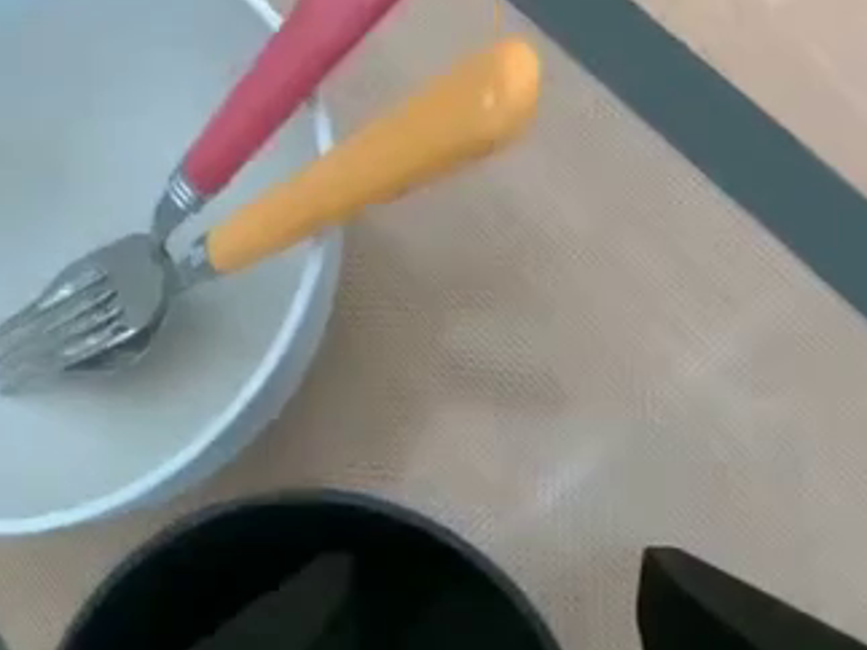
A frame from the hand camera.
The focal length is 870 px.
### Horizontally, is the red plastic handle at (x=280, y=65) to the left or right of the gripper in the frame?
Left.

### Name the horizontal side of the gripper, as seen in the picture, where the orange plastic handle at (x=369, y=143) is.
Left.

